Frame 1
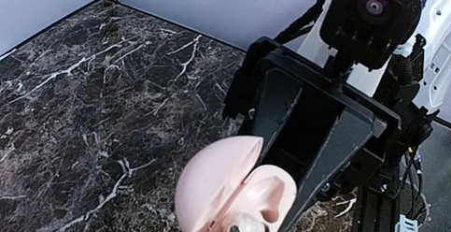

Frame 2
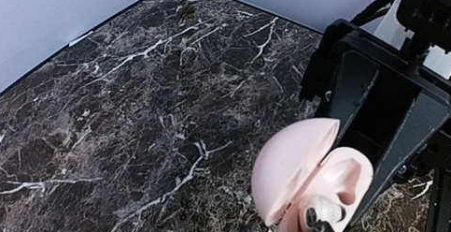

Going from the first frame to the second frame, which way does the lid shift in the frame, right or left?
Right
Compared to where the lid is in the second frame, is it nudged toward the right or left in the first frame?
Left
